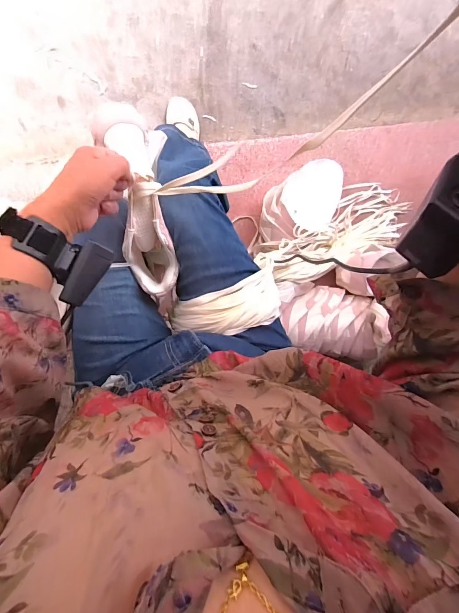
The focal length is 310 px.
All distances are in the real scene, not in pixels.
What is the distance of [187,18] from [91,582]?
3.739 feet

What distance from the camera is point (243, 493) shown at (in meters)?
0.196

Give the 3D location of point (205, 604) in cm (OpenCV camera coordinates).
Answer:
(-1.2, 14.4, 15.2)

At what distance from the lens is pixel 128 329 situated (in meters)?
0.465

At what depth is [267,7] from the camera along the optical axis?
2.888 ft

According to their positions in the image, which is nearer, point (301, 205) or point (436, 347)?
point (436, 347)

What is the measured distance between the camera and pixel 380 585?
153 millimetres

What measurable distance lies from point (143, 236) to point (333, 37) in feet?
3.023

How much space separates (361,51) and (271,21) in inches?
10.88

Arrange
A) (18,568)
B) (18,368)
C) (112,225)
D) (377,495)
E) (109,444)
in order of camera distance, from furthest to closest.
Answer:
(112,225), (18,368), (109,444), (377,495), (18,568)

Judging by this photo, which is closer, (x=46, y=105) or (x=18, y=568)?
(x=18, y=568)

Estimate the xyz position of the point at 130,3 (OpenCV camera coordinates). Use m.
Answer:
(-0.260, -0.796, 0.826)

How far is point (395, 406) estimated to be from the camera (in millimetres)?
225

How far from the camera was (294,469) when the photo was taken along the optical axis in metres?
0.205

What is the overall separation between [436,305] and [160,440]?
0.697 feet

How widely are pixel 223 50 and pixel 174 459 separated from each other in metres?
1.036

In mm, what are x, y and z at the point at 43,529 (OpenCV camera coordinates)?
(-97, 116, 163)

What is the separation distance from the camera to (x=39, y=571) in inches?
5.89

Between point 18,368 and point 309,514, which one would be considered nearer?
point 309,514

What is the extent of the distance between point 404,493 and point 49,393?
303mm

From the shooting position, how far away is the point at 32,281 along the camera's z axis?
283 mm

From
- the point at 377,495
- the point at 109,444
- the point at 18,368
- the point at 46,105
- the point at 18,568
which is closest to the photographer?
the point at 18,568

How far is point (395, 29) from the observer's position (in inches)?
36.61
